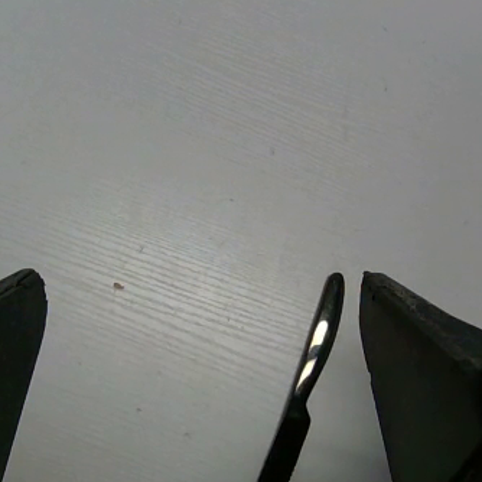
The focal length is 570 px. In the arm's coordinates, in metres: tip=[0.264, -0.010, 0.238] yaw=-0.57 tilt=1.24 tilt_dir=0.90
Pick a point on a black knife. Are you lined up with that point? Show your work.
Black knife: pixel (308, 374)
Going straight down, the gripper lands at: (120, 363)
Gap right in the picture: about 0.125 m
Gap up in the picture: about -0.006 m
Picture right, in the arm's axes = (cos(yaw), sin(yaw)) = (cos(-0.57), sin(-0.57)) = (0.842, -0.540)
Picture up, in the arm's axes = (-sin(yaw), cos(yaw)) = (0.540, 0.842)
Move = gap right * picture right + gap up * picture up = 0.125 * (0.842, -0.540) + (-0.006) * (0.540, 0.842) = (0.102, -0.073) m
New position = tip + move = (0.264, -0.010) + (0.102, -0.073) = (0.366, -0.083) m
Length of the move = sqrt(0.102^2 + (-0.073)^2) = 0.125 m
Lined up (within 0.02 m)? 0.125 >= 0.02, so no
